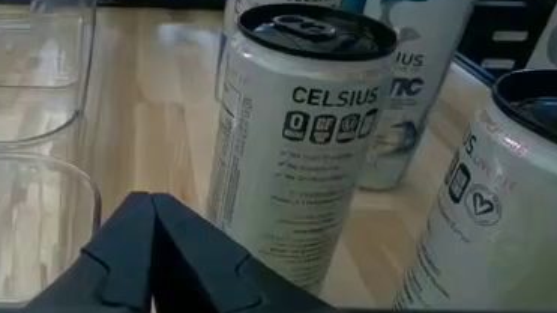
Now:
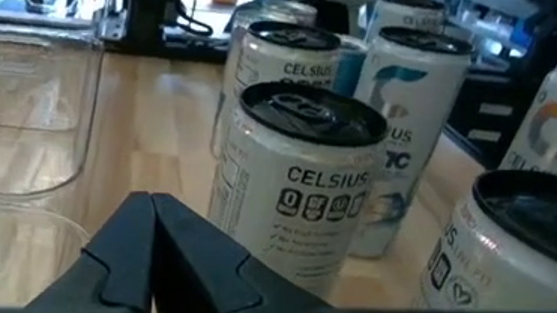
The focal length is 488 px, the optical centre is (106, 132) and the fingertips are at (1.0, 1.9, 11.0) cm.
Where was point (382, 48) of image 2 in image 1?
out of view
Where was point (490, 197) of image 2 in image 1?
[511, 101]
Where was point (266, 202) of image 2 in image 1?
[271, 128]
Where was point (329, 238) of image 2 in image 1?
[339, 161]
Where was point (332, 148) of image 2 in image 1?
[339, 63]
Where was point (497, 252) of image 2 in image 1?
[522, 152]
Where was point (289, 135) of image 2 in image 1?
[292, 54]
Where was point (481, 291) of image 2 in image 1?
[504, 197]
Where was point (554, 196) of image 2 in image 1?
out of view
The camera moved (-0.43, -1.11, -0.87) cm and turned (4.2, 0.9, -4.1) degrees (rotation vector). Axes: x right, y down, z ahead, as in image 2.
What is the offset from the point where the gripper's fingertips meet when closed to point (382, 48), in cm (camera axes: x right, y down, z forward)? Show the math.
Same point in image 1: out of view, so can't triangulate
Depth by eye ≈ 30.8 cm
Right of the camera ≈ 17.6 cm
Down from the camera ≈ -5.3 cm
From the fingertips = (right, down, depth) - fingertips = (17.6, -5.3, 30.8) - (1.0, 1.9, 11.0) = (16.6, -7.2, 19.8) cm
Between the fingers? no
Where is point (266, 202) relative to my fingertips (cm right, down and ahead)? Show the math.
Same point in image 1: (271, 128)
Lens distortion: small
With the camera's turn undone = (271, 128) rotated by (-4.2, -0.9, 4.1) degrees = (262, 175)
Parallax in y = 175 - 202 = -27 px
Pixels from centre = 175 - 132 = 43 px
Depth = (focal length × move down - pixels from centre × move ahead) / parallax = (488 × (-1.11) - 43 × (-0.87)) / (-27) = (-541.68 - (-37.41)) / (-27) = -504.27 / (-27) = 18.7 cm
Right of the camera = (x - centre x) × depth / focal length = (266 - 106) × 18.7 / 488 = 6.1 cm
Down from the camera = (y - centre y) × depth / focal length = (202 - 132) × 18.7 / 488 = 2.7 cm
From the fingertips = (right, down, depth) - fingertips = (6.1, 2.7, 18.7) - (1.0, 1.9, 11.0) = (5.1, 0.8, 7.7) cm
Between the fingers? no
